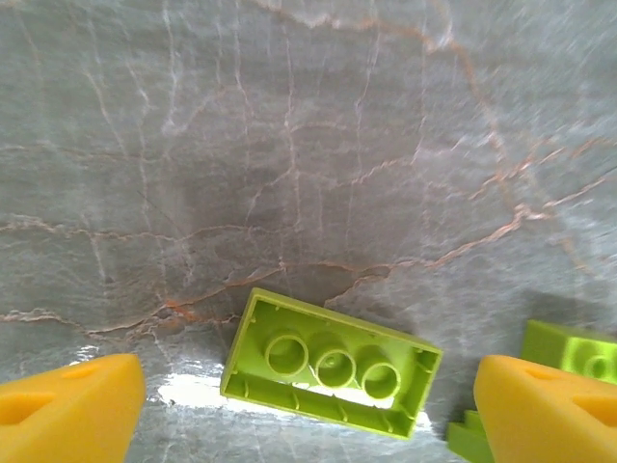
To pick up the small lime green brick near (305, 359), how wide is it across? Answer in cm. 3.4 centimetres
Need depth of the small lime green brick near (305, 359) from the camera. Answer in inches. 4.7 inches
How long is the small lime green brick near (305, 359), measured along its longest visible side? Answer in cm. 6.6 centimetres
